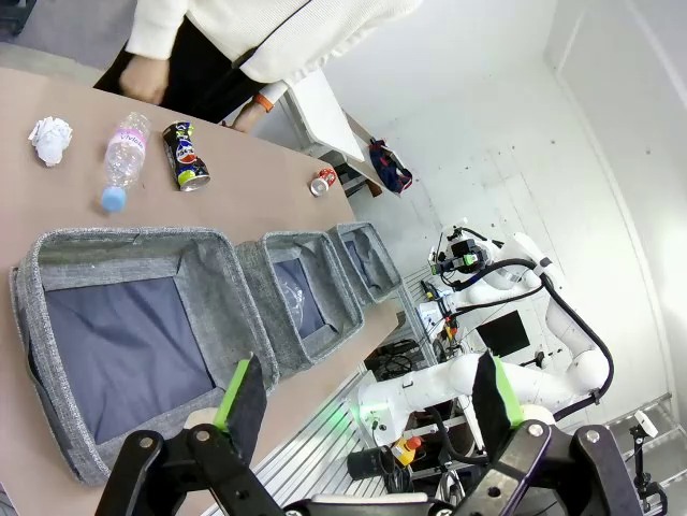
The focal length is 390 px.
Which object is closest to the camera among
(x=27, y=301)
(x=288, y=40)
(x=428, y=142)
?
(x=27, y=301)

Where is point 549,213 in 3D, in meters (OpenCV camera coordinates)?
(1.934, -0.485, 3.402)

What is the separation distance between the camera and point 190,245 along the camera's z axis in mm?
488

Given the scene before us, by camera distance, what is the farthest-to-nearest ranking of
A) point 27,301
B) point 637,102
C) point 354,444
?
point 637,102 → point 354,444 → point 27,301

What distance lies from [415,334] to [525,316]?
192.6 cm

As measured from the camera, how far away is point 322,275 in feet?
2.770

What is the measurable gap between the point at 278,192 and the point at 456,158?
319.0 cm

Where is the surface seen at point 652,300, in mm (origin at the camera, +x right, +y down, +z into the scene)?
(2983, 361, 2988)

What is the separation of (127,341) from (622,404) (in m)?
4.401

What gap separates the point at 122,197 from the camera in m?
0.414

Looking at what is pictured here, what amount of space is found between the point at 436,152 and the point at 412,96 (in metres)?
0.639

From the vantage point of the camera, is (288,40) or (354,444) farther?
(354,444)

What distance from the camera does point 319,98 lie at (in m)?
1.720

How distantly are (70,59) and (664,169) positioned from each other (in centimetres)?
375.1

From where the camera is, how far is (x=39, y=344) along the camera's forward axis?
246mm

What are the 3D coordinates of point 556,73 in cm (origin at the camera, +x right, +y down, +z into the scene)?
(209.5, -191.4, 320.6)

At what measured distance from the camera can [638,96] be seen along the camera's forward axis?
207.6 centimetres

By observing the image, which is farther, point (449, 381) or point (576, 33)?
point (576, 33)

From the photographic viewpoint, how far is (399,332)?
222.4 cm

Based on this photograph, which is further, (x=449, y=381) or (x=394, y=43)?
(x=394, y=43)

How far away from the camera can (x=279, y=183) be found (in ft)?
2.997

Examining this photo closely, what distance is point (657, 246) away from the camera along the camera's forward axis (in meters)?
2.669

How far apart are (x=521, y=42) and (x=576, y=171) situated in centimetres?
134.0
